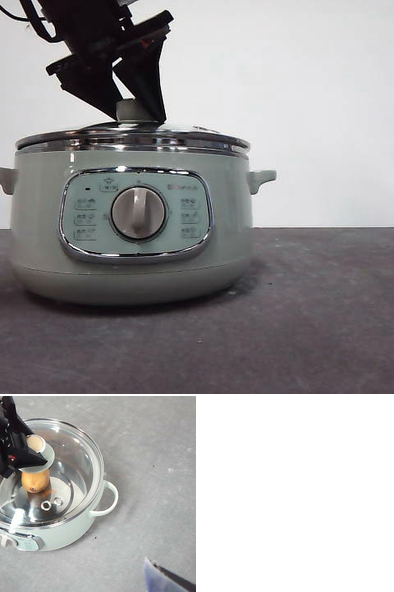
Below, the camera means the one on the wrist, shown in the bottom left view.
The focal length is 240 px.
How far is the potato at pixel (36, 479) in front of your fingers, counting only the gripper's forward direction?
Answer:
324 millimeters
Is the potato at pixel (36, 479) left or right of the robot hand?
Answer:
left
